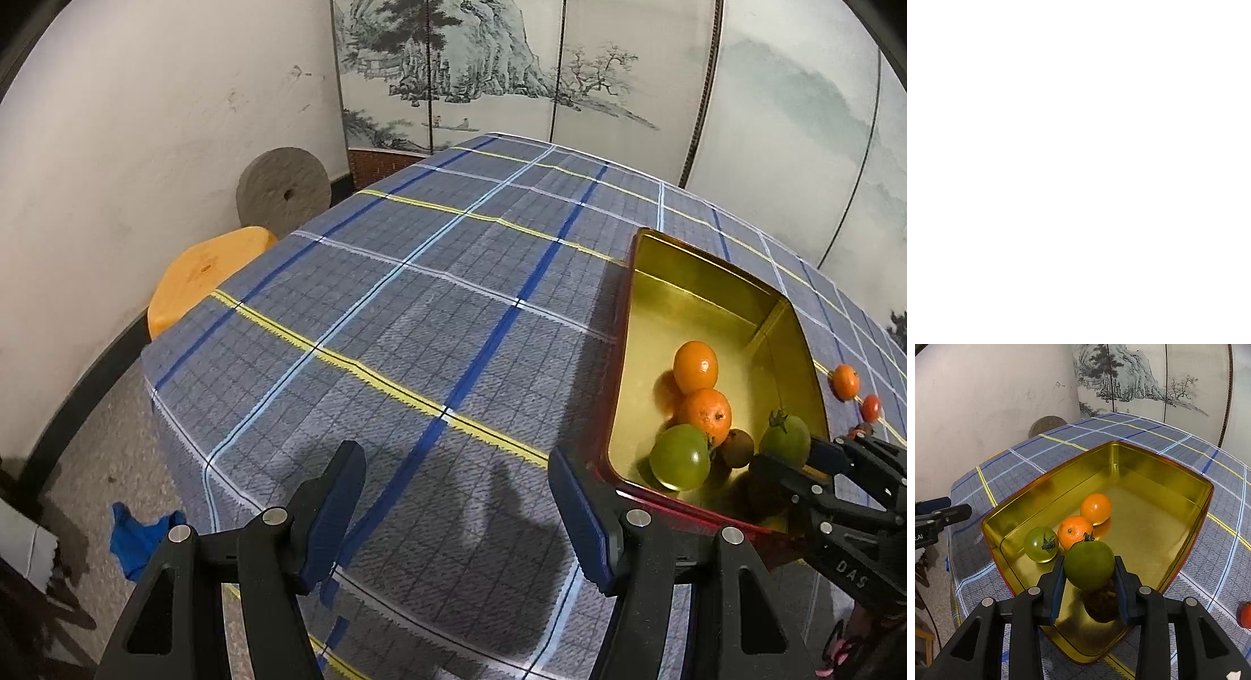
### Can you tell me whether the green tomato at (1089, 564) or the gold tin at (1141, 473) is closer to the camera?
The green tomato

### i need the depth for point (1087, 429)
426 mm

### How far does the camera sit from point (1203, 587)?
115 mm

### So how far away from us is point (1053, 430) in this picture?
461 mm

### Give the depth of point (998, 418) relative to the camera.
1132 mm

### Is point (972, 422) set back farther from the camera than point (997, 559)? Write 1 for yes and 0 for no.
1

### Is point (996, 633) more distant from the camera than 100 mm? Write 1 for yes and 0 for no.
0

